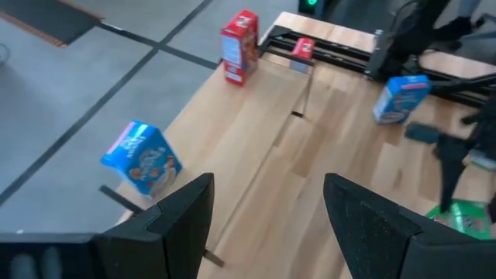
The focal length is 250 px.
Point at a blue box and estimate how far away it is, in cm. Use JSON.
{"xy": [140, 155], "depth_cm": 33.1}
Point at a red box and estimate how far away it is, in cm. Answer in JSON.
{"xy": [240, 32], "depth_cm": 43.2}
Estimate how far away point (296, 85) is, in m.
0.528
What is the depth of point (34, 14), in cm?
257.0
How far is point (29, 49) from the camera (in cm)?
228.8
